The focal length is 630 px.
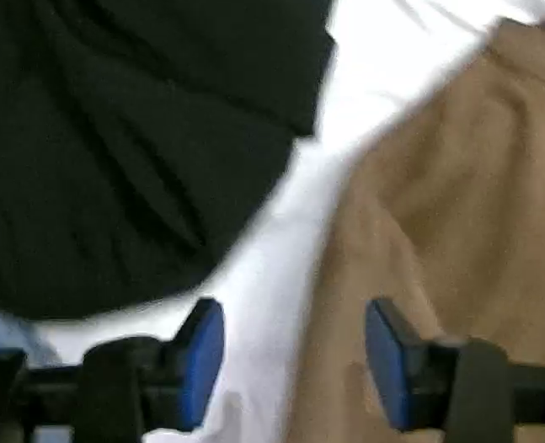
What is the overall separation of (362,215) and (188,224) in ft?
0.242

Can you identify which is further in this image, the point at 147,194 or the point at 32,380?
the point at 147,194

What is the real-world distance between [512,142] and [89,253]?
0.203 meters

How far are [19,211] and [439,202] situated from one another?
183 mm

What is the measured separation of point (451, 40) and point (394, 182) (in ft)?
0.311

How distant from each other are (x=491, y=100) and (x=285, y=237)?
12.5 centimetres

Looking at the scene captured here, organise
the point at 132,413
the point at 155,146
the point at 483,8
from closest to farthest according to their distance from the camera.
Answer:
the point at 132,413, the point at 155,146, the point at 483,8

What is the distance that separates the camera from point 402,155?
0.285 metres

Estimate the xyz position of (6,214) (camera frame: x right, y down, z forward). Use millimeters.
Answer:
(-112, -1, 248)

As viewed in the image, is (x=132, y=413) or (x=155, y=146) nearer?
(x=132, y=413)

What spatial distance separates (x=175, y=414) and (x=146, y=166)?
6.26 inches

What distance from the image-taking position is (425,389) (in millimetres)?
97

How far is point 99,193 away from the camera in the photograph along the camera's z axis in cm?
24.8

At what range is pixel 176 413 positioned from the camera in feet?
0.311

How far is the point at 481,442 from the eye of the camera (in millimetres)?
69

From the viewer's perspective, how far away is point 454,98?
0.296 metres

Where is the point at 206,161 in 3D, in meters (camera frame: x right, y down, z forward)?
(-0.026, -0.023, 0.244)

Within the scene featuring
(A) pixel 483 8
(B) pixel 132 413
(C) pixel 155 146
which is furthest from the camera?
(A) pixel 483 8

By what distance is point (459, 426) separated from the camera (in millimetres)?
73

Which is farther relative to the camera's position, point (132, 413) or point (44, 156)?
point (44, 156)

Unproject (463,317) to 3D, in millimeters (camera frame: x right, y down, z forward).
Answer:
(79, 42, 252)

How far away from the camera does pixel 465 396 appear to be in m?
0.082

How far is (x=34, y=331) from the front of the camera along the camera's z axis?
0.851ft
